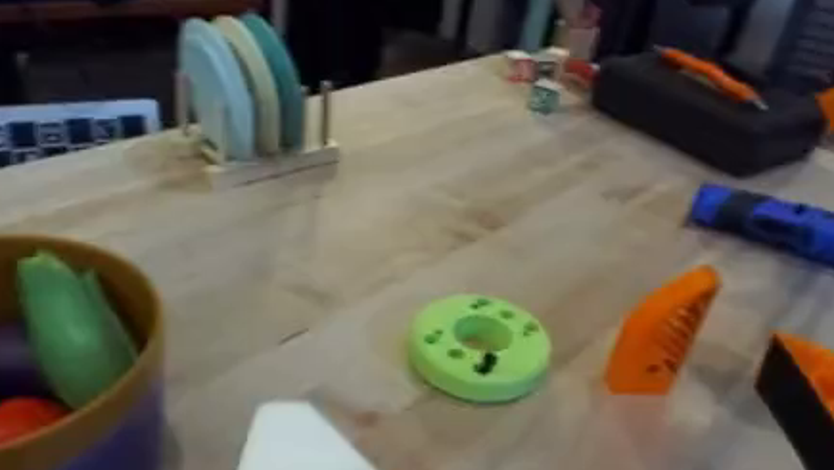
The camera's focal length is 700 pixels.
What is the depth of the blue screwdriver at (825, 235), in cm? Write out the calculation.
True size: about 4.0 cm
Endpoints: (819, 261), (830, 214)
Apparent size = sqrt((830 - 819)^2 + (261 - 214)^2) = 48 px
Distance = focal length * true size / apparent size = 700 * 4.0 / 48 = 58.3 cm
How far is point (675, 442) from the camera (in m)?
0.410
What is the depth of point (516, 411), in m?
0.413
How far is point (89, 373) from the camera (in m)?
0.291
